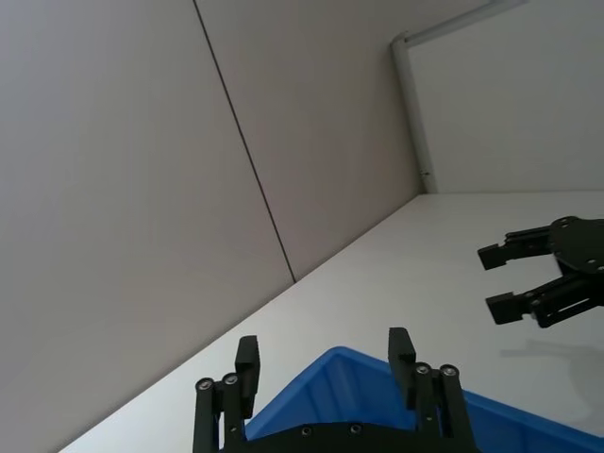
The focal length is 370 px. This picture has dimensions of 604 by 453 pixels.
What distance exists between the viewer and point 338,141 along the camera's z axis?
712mm

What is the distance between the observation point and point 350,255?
0.689 meters

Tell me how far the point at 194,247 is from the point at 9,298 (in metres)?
0.216

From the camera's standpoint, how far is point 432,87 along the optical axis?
2.461ft

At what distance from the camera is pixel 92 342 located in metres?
0.446

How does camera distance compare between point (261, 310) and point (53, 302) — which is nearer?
point (53, 302)

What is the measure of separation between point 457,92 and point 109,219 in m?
0.648

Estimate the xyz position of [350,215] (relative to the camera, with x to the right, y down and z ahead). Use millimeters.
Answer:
(94, -10, 743)

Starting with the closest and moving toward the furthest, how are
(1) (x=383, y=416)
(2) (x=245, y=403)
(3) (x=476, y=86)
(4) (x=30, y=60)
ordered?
(2) (x=245, y=403)
(1) (x=383, y=416)
(4) (x=30, y=60)
(3) (x=476, y=86)

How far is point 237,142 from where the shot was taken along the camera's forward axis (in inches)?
22.65

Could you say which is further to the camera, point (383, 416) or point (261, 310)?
point (261, 310)

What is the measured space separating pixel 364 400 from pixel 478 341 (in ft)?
0.490

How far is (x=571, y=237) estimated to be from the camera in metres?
0.262

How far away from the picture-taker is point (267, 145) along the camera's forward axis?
0.611m

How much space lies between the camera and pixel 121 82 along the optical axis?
1.526 ft

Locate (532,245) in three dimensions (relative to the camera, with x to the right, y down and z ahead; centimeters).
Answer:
(18.7, 2.0, 30.1)

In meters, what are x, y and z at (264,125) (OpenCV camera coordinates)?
(-0.063, -0.154, 0.606)

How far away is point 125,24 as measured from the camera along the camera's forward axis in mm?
466

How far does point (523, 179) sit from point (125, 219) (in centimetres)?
68.2

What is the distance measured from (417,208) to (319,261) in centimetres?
26.1

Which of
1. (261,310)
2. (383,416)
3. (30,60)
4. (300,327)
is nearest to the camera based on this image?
(383,416)

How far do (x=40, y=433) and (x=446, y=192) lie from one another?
794 millimetres

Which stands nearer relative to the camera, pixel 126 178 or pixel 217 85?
pixel 126 178
